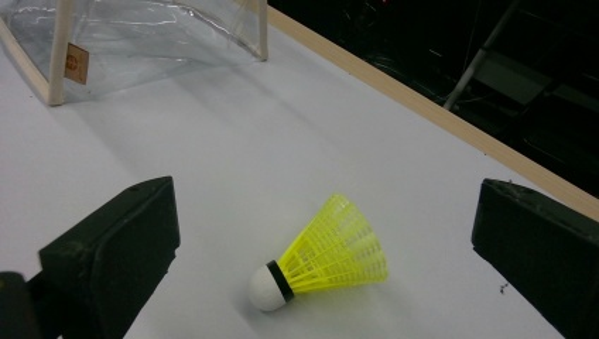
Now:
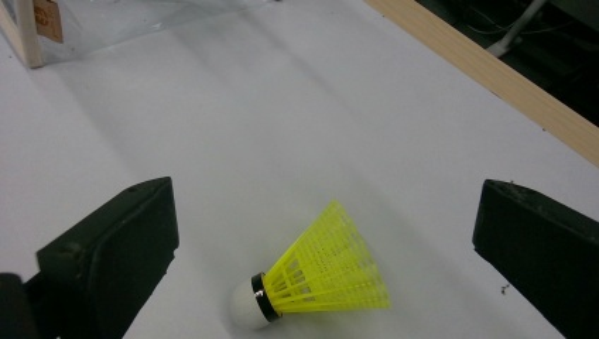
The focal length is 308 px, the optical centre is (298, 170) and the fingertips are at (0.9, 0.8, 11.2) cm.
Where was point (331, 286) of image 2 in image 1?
[339, 260]
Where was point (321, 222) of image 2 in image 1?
[324, 211]
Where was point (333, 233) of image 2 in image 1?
[337, 215]
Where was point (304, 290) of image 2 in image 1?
[315, 266]
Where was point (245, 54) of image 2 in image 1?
[239, 98]
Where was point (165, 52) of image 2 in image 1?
[171, 95]
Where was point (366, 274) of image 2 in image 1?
[370, 247]
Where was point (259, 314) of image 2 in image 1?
[277, 291]
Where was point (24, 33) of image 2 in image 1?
[53, 75]
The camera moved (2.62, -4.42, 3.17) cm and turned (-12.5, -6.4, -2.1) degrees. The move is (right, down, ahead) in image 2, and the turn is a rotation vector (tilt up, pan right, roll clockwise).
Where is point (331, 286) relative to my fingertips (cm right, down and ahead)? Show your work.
In image 1: (339, 260)
Lens distortion: small
Without the rotation = (339, 260) rotated by (12.5, 6.4, 2.1) degrees = (370, 193)
Shift in y = 193 − 286 = -93 px
Pixels from centre = 193 − 170 = 23 px
Depth = (focal length × move down − pixels from centre × move ahead) / shift = (308 × (-4.42) − 23 × 3.17) / (-93) = (-1361.36 − 72.91) / (-93) = -1434.27 / (-93) = 15.4 cm
Right of the camera = (x − centre x) × depth / focal length = (331 − 298) × 15.4 / 308 = 1.6 cm
Down from the camera = (y − centre y) × depth / focal length = (286 − 170) × 15.4 / 308 = 5.8 cm
From the fingertips = (right, down, depth) − fingertips = (1.6, 5.8, 15.4) − (0.9, 0.8, 11.2) = (0.7, 5.0, 4.2) cm
Would the fingertips close on that exact spot? no
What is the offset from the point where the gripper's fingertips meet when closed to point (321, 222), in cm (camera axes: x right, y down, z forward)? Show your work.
In image 1: (324, 211)
Lens distortion: small
Without the rotation = (324, 211) rotated by (12.5, 6.4, 2.1) degrees = (359, 145)
Shift in y = 145 − 222 = -77 px
Pixels from centre = 145 − 170 = -25 px
Depth = (focal length × move down − pixels from centre × move ahead) / shift = (308 × (-4.42) − (-25) × 3.17) / (-77) = (-1361.36 − (-79.25)) / (-77) = -1282.11 / (-77) = 16.7 cm
Right of the camera = (x − centre x) × depth / focal length = (321 − 298) × 16.7 / 308 = 1.2 cm
Down from the camera = (y − centre y) × depth / focal length = (222 − 170) × 16.7 / 308 = 2.8 cm
From the fingertips = (right, down, depth) − fingertips = (1.2, 2.8, 16.7) − (0.9, 0.8, 11.2) = (0.3, 2.0, 5.5) cm
Would the fingertips close on that exact spot? no
